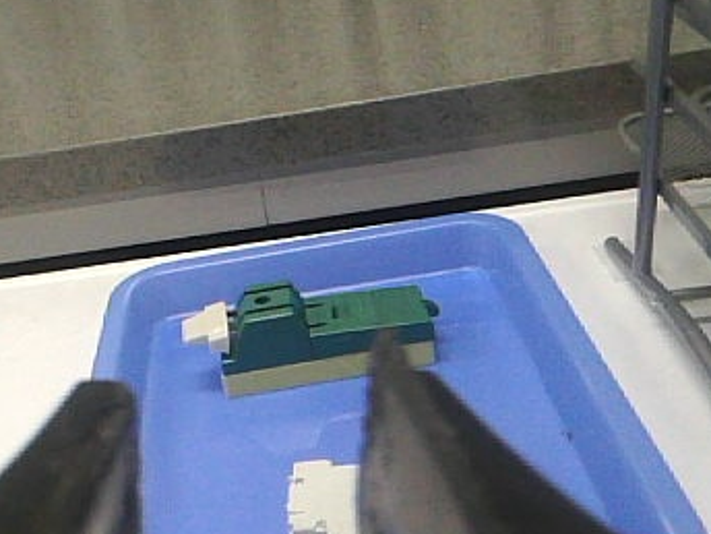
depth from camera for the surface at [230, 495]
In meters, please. Estimated at 0.497 meters.
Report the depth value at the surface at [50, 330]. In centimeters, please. Approximately 66.4 centimeters.
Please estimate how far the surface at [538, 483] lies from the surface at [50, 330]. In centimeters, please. It's about 61.2 centimeters.
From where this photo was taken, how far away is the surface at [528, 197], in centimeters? Maybe 74.0 centimeters.
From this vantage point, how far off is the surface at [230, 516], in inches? The camera is 19.1 inches from the surface at [230, 516].
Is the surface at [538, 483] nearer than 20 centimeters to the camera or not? yes
